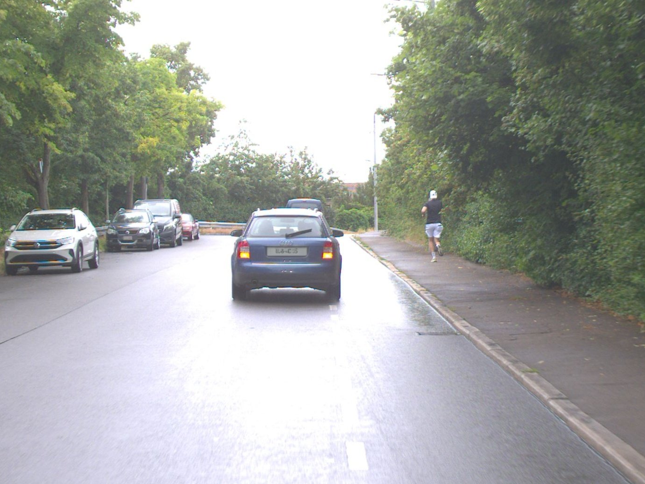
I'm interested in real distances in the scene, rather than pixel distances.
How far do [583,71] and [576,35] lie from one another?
8.07 feet

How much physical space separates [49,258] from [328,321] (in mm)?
17325

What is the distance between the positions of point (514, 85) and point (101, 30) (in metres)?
18.8

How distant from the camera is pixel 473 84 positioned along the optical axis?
23241 millimetres

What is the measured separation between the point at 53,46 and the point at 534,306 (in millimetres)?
21361

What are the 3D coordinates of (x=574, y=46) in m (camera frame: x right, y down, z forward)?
(2.82, -2.19, 18.01)

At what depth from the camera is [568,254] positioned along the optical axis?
78.4 ft

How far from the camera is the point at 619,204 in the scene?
1898cm

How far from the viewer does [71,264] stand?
37.1m

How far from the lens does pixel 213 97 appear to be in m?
73.0

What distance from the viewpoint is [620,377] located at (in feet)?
44.4

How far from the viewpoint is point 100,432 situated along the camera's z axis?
1092cm

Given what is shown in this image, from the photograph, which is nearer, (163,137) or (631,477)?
(631,477)

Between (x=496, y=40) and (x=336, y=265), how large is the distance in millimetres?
4715

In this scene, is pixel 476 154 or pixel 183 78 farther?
pixel 183 78

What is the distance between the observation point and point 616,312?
20.9 meters

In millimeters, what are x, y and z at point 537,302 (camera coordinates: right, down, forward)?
(3138, 880, 23498)

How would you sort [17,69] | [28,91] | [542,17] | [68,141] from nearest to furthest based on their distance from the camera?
[542,17] < [17,69] < [28,91] < [68,141]

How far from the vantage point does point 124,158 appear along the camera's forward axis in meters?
58.7

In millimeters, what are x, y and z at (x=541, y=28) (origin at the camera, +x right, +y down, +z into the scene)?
(2381, -2307, 17455)

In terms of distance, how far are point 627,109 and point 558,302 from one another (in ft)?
21.8

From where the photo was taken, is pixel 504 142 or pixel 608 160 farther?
pixel 504 142

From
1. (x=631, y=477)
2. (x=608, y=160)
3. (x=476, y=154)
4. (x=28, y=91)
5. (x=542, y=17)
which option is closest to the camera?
(x=631, y=477)
